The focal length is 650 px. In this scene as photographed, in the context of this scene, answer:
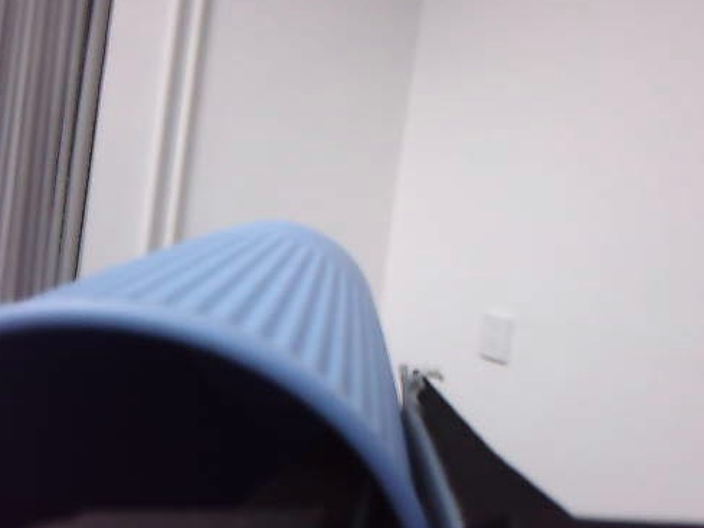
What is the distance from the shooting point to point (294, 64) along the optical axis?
50.85 inches

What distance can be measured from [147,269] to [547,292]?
106.6 cm

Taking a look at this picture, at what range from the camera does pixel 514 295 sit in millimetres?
1173

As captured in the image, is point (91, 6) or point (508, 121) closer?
point (508, 121)

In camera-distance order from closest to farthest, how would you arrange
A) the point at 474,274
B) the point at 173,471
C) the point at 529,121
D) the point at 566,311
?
1. the point at 173,471
2. the point at 566,311
3. the point at 529,121
4. the point at 474,274

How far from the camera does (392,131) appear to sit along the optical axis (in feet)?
4.715

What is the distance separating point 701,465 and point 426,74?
36.11 inches

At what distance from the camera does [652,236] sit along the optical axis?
0.945 metres

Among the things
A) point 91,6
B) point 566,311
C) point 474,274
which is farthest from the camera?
point 91,6

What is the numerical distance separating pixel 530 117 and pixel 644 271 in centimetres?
35.7

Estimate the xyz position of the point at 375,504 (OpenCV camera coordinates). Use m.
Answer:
(0.003, 0.034, 0.091)

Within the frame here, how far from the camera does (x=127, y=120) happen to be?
52.37 inches

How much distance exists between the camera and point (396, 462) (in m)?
0.085

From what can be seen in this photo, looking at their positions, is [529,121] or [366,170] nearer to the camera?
[529,121]

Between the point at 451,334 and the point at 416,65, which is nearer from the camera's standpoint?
the point at 451,334

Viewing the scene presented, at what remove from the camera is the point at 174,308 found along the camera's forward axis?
0.294 feet

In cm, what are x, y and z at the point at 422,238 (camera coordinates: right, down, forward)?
(15.2, -5.6, 138.9)

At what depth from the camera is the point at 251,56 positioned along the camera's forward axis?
1.247m

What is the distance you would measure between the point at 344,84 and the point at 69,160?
66.1cm

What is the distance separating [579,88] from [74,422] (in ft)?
3.517

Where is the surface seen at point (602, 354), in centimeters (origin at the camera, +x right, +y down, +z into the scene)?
(40.1, 14.6, 101.4)

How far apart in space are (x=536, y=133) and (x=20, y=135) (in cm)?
115.0

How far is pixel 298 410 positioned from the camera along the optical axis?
178mm
